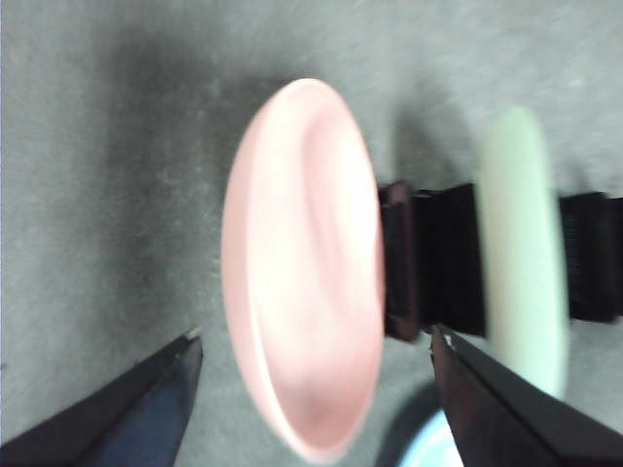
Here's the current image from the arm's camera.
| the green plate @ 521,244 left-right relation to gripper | right |
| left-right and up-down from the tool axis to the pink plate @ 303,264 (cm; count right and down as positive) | [-1, 4] |
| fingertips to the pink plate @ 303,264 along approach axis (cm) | 14 |
